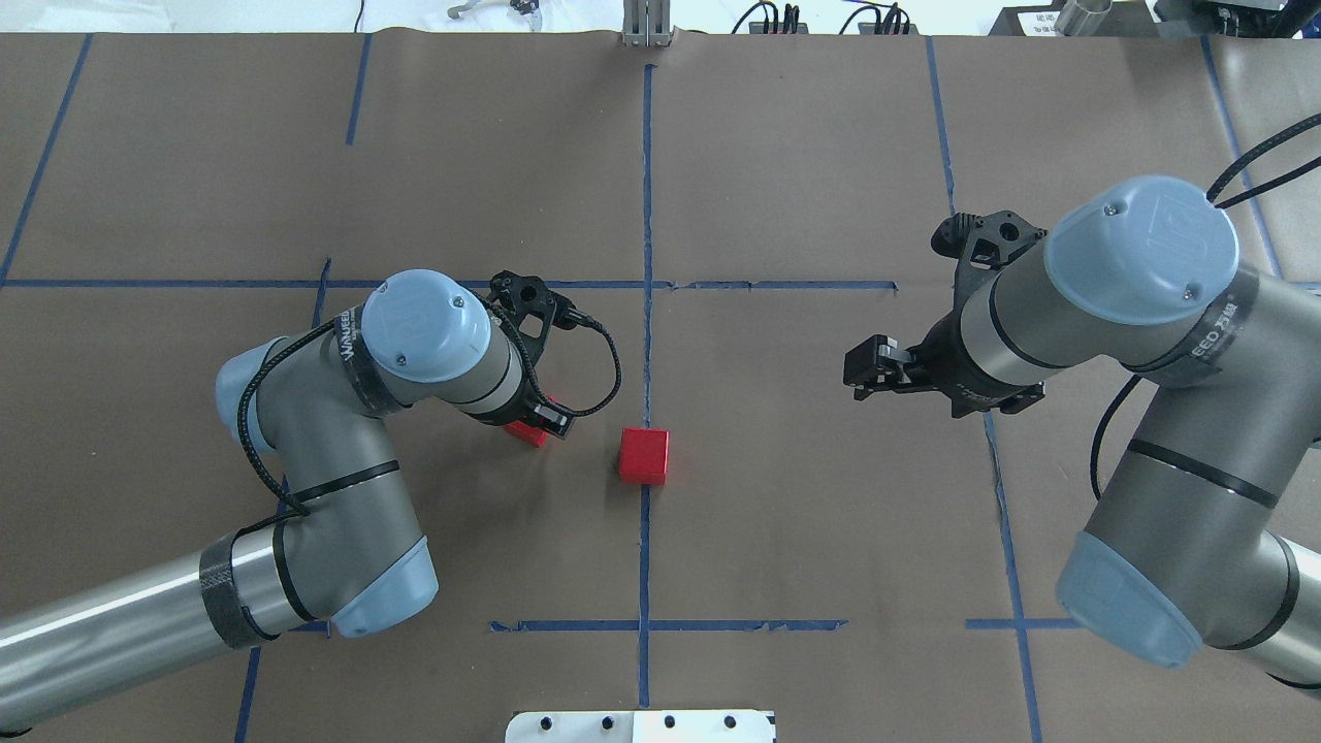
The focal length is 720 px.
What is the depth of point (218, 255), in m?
0.90
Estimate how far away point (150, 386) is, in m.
0.85
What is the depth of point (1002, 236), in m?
0.53
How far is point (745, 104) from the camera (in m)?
1.00
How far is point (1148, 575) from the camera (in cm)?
38.8
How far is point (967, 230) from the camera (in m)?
0.53
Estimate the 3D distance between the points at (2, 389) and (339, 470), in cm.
63.7
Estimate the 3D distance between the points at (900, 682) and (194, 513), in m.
0.78
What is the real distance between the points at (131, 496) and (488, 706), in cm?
46.0
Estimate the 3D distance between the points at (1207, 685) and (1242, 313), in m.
0.58
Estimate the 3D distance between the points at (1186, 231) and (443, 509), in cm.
70.2
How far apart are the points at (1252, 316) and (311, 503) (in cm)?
57.6
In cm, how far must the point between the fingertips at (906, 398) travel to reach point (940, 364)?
14.4
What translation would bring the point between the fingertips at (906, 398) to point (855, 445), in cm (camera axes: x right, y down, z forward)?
-0.5, 5.9, 16.2
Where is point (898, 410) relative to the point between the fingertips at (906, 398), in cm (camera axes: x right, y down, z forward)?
5.0, 2.0, 17.9
